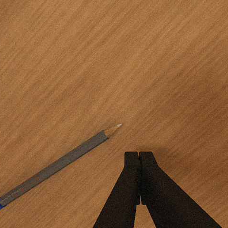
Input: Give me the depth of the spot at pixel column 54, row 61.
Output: Approximately 10.1 centimeters
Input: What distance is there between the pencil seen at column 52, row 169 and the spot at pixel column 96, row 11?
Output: Approximately 10.6 centimeters
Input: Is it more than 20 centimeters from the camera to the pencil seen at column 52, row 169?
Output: Nope
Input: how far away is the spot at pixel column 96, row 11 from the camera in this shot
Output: Approximately 9.5 centimeters
